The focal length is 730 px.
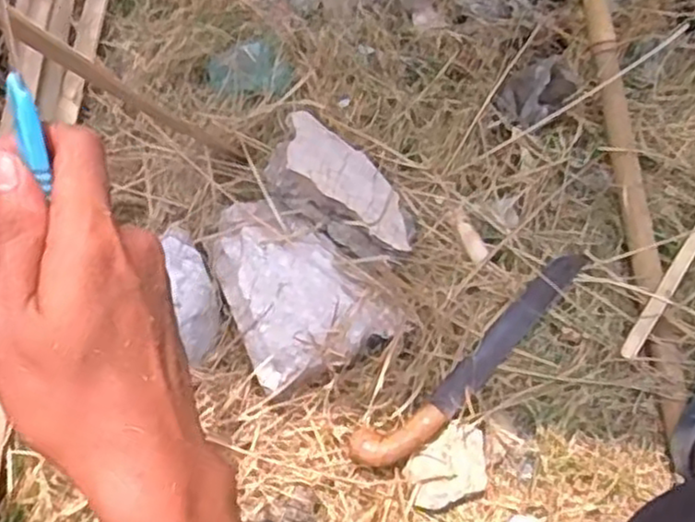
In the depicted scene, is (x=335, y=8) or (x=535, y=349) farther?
(x=335, y=8)

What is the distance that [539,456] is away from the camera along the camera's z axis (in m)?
0.752

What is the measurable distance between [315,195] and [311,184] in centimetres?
1.1

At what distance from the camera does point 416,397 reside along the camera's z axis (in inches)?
29.30

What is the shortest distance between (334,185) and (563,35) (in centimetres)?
41.8

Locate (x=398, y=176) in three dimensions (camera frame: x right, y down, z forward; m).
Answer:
(0.060, -0.099, 0.854)

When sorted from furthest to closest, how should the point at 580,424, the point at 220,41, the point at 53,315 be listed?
1. the point at 220,41
2. the point at 580,424
3. the point at 53,315

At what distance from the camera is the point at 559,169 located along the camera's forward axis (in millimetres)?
845

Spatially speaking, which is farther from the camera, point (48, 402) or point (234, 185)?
point (234, 185)

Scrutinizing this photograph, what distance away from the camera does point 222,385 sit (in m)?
0.722

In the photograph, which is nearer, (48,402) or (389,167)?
(48,402)

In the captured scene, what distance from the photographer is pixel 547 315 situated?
79.0 centimetres

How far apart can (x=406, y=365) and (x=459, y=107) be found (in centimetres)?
30.1

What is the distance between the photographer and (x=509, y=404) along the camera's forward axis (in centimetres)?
75.4

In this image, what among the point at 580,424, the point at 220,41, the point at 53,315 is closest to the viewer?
the point at 53,315

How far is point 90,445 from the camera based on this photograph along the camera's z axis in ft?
0.791

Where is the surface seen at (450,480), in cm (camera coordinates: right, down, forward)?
(10.2, 21.8, 72.6)

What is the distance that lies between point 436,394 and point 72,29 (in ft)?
1.965

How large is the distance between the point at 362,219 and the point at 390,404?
7.48 inches

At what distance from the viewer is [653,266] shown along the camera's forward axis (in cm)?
79.0

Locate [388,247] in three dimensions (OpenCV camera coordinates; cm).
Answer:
(4.1, -1.3, 73.3)

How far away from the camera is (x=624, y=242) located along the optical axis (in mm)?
804

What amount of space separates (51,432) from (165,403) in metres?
0.038
